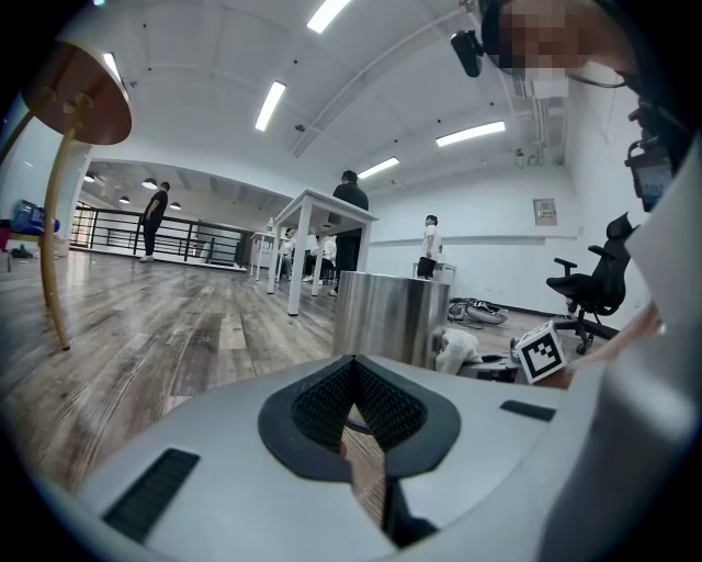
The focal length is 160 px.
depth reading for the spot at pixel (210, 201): 4.8m
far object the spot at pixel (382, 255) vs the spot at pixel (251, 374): The spot at pixel (382, 255)
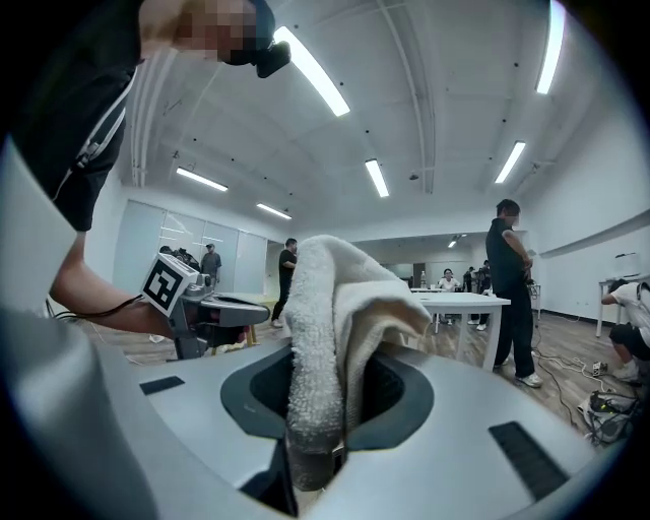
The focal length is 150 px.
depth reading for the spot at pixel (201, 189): 3.4m
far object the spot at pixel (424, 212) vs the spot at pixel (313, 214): The spot at pixel (313, 214)
